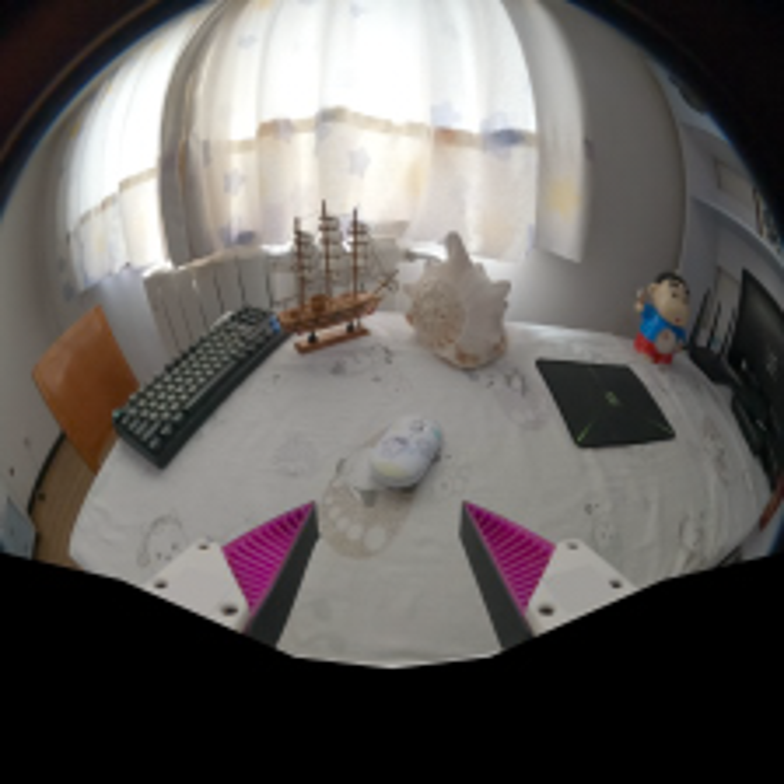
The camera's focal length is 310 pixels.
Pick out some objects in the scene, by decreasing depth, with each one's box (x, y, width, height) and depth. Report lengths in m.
1. white radiator: [144, 238, 276, 119]; 0.761 m
2. large white seashell: [402, 231, 109, 137]; 0.451 m
3. wooden model ship: [276, 203, 120, 151]; 0.436 m
4. black mouse pad: [536, 360, 140, 88]; 0.405 m
5. black keyboard: [112, 308, 175, 161]; 0.329 m
6. white computer mouse: [371, 416, 70, 70]; 0.309 m

